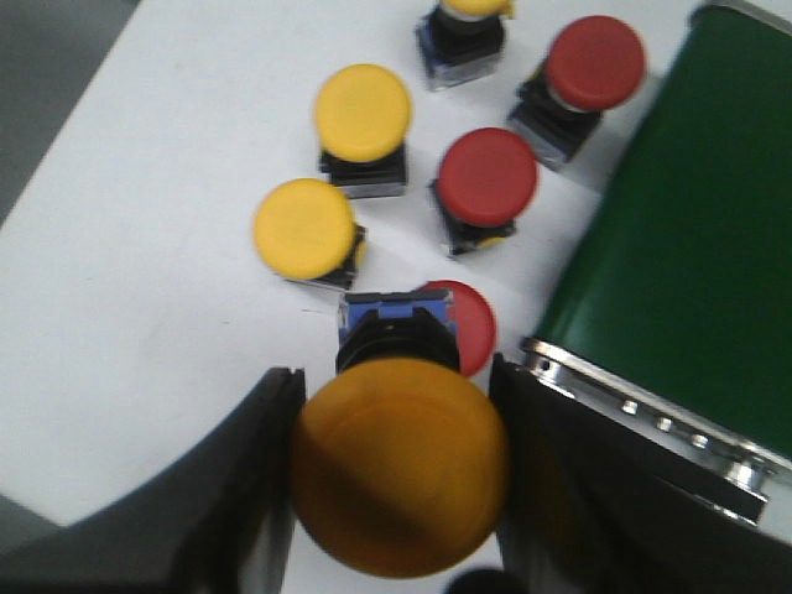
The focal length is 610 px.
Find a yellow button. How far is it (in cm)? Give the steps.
Location: (361, 111)
Edges: (362, 64), (362, 161)
Size in the image = 161 − 64 = 97 px
True size ≈ 3.7 cm
Depth = focal length × true size ÷ size in the image = 610 × 3.7 ÷ 97 = 23.3 cm
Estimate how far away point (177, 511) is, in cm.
6.8
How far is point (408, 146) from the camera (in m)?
0.31
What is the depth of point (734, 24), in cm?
23.9
